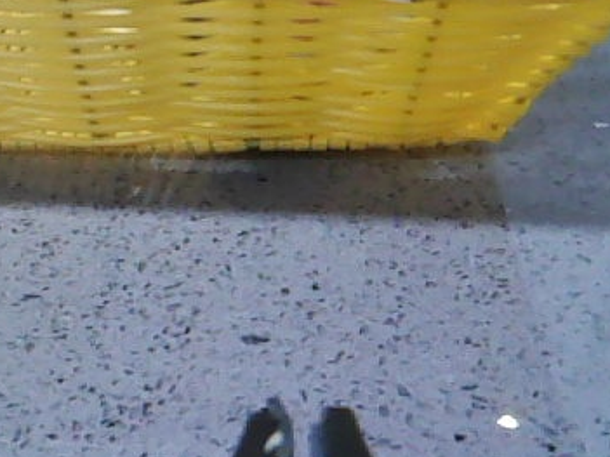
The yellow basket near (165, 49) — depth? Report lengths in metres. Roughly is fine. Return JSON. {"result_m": 0.20}
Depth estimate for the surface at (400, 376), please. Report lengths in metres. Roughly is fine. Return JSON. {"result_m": 0.18}
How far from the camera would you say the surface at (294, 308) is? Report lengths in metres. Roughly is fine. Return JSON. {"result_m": 0.20}
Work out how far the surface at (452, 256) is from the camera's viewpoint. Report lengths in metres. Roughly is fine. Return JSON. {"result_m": 0.22}
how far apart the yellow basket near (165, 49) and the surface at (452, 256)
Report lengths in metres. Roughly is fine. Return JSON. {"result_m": 0.09}
